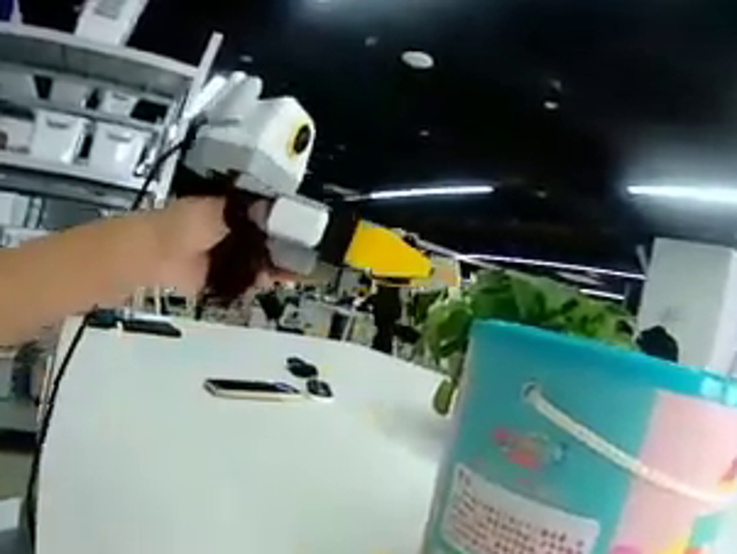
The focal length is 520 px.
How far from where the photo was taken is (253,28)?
3642 mm

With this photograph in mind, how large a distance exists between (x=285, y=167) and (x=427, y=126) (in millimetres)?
4676

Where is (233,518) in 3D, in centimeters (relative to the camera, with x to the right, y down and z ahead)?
(-11.9, 19.4, 38.5)

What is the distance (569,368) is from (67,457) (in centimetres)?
45.0

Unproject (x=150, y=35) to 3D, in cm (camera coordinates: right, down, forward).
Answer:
(-194.5, -216.2, 385.9)

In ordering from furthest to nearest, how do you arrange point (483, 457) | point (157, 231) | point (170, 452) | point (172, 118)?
point (172, 118), point (170, 452), point (157, 231), point (483, 457)

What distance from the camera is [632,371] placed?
0.218m

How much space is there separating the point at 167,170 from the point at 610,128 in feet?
10.265

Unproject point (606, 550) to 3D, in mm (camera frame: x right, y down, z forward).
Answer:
(118, 135, 210)

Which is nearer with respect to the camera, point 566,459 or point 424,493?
point 566,459

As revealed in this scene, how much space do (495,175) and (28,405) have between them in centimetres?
477.7

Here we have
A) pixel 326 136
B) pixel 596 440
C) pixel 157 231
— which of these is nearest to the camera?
pixel 596 440

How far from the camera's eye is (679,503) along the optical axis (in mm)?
205

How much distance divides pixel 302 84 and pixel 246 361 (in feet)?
12.827

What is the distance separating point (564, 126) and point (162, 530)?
13.583 ft

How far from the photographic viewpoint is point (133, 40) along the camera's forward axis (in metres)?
3.947

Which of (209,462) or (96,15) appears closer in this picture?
(209,462)

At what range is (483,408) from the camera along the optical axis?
27.3 centimetres

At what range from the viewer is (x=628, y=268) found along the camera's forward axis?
5.813 meters

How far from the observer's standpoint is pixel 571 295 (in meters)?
0.733

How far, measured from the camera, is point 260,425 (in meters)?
0.676

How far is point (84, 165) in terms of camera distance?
7.157 ft

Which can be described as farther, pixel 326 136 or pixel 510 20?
pixel 326 136
